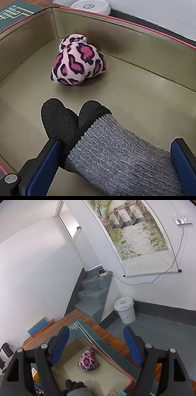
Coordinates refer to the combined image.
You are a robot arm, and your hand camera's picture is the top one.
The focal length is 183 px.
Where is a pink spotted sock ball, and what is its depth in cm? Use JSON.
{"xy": [78, 65], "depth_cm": 17.5}
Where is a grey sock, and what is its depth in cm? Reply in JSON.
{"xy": [122, 175], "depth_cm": 9.7}
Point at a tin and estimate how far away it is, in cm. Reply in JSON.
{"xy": [0, 51], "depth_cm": 18.6}
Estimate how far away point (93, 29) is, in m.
0.216
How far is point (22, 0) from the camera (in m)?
0.406
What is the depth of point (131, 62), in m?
0.218
